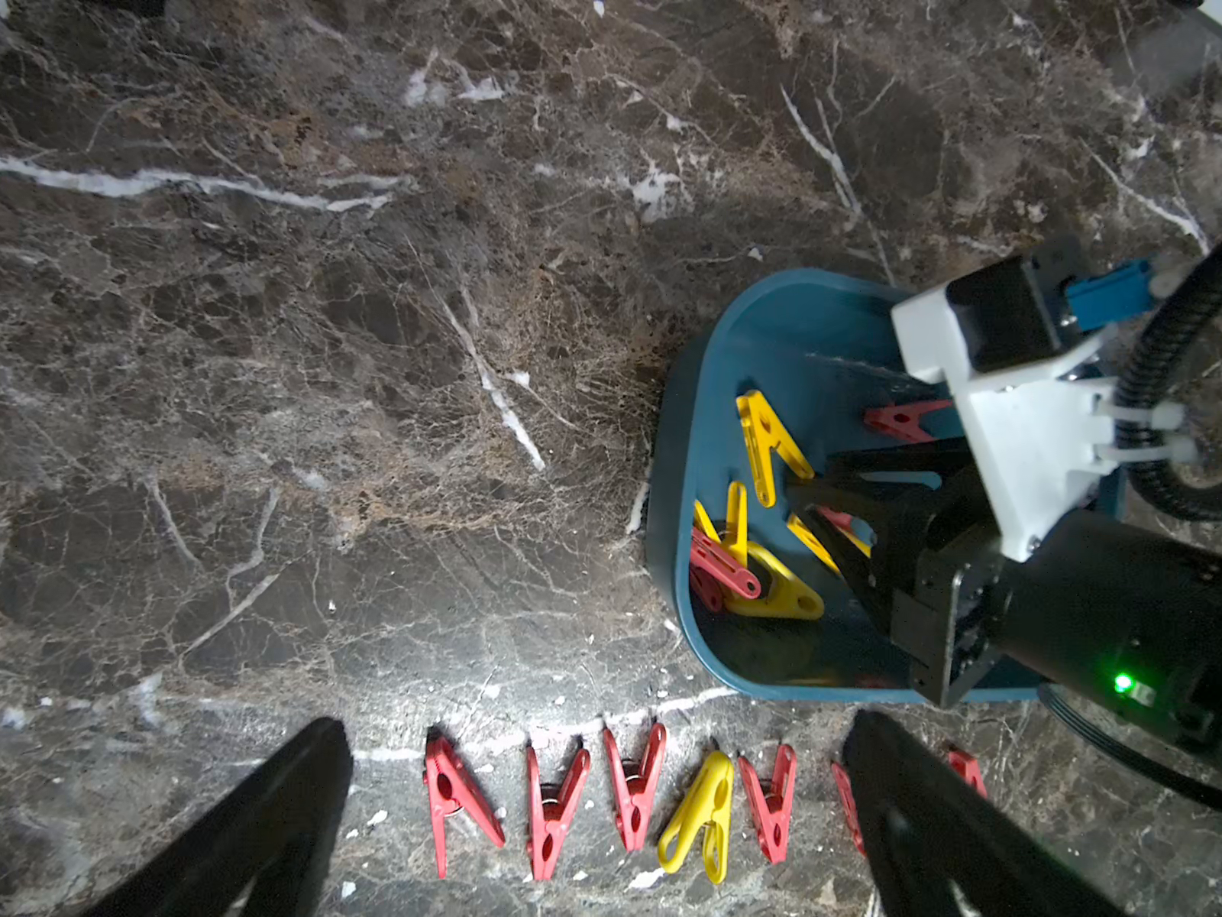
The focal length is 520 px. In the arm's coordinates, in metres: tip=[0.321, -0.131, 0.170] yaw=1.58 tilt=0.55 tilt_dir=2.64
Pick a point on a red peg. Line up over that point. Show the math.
Red peg: at (551, 816)
Spot straight below the gripper: (498, 561)
Offset right in the image ≈ 0.023 m
Offset up in the image ≈ -0.113 m
Image right, in the arm's axes = (cos(yaw), sin(yaw)) = (cos(1.58), sin(1.58)) = (-0.009, 1.000)
Image up, in the arm's axes = (-sin(yaw), cos(yaw)) = (-1.000, -0.009)
Move = offset right × image right + offset up × image up = 0.023 × (-0.009, 1.000) + (-0.113) × (-1.000, -0.009) = (0.113, 0.024) m
Goal = tip + move = (0.321, -0.131) + (0.113, 0.024) = (0.434, -0.107) m
Distance to move = √(0.113² + 0.024²) = 0.116 m
Lined up already (within 0.02 m)? 0.116 ≥ 0.02, so no
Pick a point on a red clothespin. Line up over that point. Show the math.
Red clothespin: at (454, 794)
Spot straight below the gripper: (498, 561)
Offset right in the image ≈ -0.021 m
Offset up in the image ≈ -0.094 m
Image right, in the arm's axes = (cos(yaw), sin(yaw)) = (cos(1.58), sin(1.58)) = (-0.009, 1.000)
Image up, in the arm's axes = (-sin(yaw), cos(yaw)) = (-1.000, -0.009)
Move = offset right × image right + offset up × image up = -0.021 × (-0.009, 1.000) + (-0.094) × (-1.000, -0.009) = (0.094, -0.020) m
Goal = tip + move = (0.321, -0.131) + (0.094, -0.020) = (0.415, -0.151) m
Distance to move = √(0.094² + (-0.020)²) = 0.096 m
Lined up already (within 0.02 m)? 0.096 ≥ 0.02, so no
